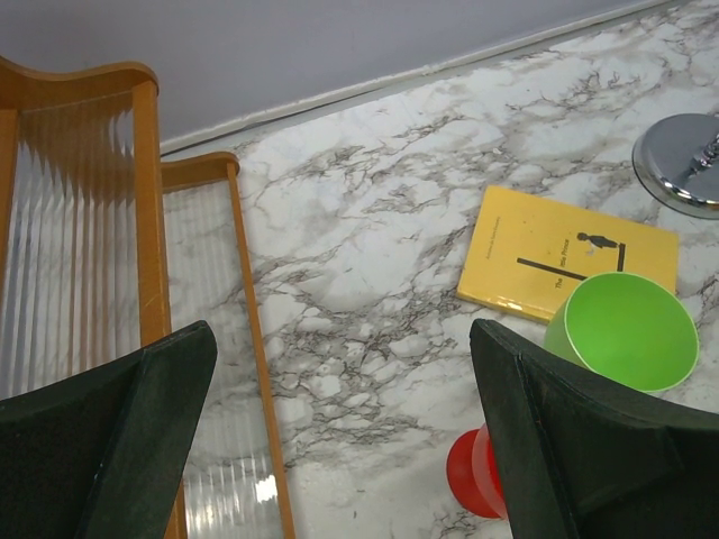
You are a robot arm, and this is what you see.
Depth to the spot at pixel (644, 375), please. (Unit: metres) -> Its depth is about 0.300 m.
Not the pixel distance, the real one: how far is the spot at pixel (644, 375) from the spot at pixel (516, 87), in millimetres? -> Approximately 452 mm.
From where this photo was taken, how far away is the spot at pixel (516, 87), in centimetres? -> Estimated at 60.7 cm.
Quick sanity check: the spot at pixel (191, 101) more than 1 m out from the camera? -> nope
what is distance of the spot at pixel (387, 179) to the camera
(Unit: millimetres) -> Depth: 546 mm.
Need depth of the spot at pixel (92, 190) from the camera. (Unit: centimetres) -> The camera is 49.9 cm from the spot at pixel (92, 190).
